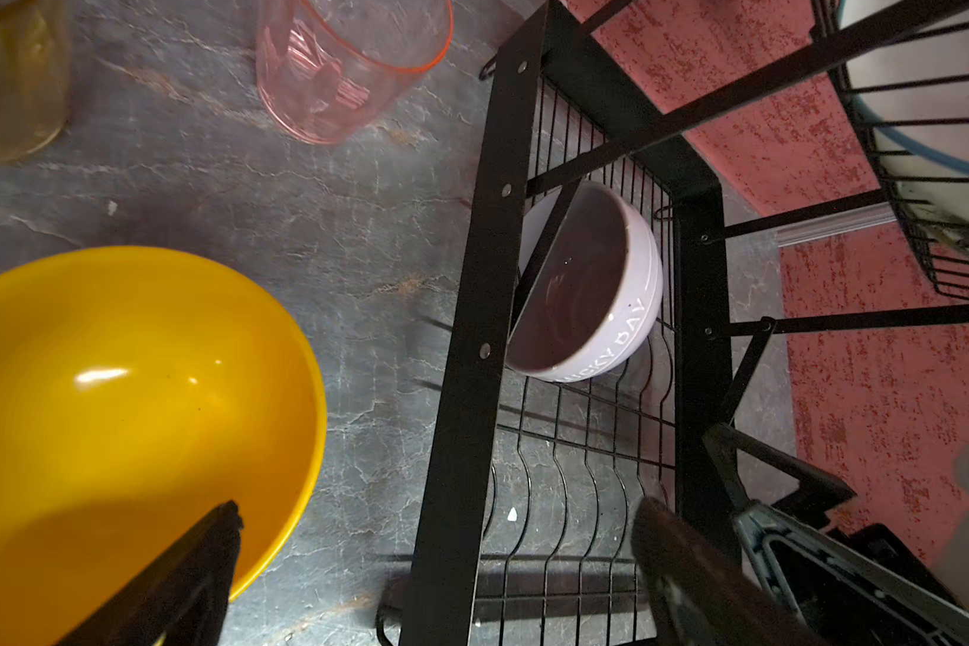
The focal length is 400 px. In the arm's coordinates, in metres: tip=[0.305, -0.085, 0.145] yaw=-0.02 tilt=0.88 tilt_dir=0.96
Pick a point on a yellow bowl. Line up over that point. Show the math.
Yellow bowl: at (104, 397)
Spot straight below the gripper: (280, 457)
Gap right in the picture: about -0.073 m
Gap up in the picture: about 0.029 m
Picture right, in the arm's axes = (cos(yaw), sin(yaw)) = (cos(-0.02), sin(-0.02)) = (1.000, -0.020)
Picture up, in the arm's axes = (-sin(yaw), cos(yaw)) = (0.020, 1.000)
Move = gap right * picture right + gap up * picture up = -0.073 * (1.000, -0.020) + 0.029 * (0.020, 1.000) = (-0.072, 0.030) m
Goal = tip + move = (0.305, -0.085) + (-0.072, 0.030) = (0.233, -0.055) m
Length of the move = sqrt((-0.072)^2 + 0.030^2) = 0.078 m
Already lined up (within 0.02 m)? 0.078 >= 0.02, so no
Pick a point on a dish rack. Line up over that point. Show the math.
Dish rack: at (548, 459)
Spot straight below the gripper: (280, 457)
Gap right in the picture: about 0.202 m
Gap up in the picture: about -0.016 m
Picture right, in the arm's axes = (cos(yaw), sin(yaw)) = (cos(-0.02), sin(-0.02)) = (1.000, -0.020)
Picture up, in the arm's axes = (-sin(yaw), cos(yaw)) = (0.020, 1.000)
Move = gap right * picture right + gap up * picture up = 0.202 * (1.000, -0.020) + (-0.016) * (0.020, 1.000) = (0.202, -0.020) m
Goal = tip + move = (0.305, -0.085) + (0.202, -0.020) = (0.507, -0.105) m
Length of the move = sqrt(0.202^2 + (-0.020)^2) = 0.203 m
Already lined up (within 0.02 m)? 0.203 >= 0.02, so no
